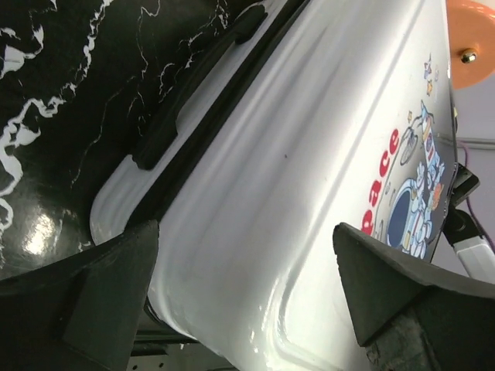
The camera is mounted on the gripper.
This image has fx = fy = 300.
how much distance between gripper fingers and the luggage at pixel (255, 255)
approximately 2.9 centimeters

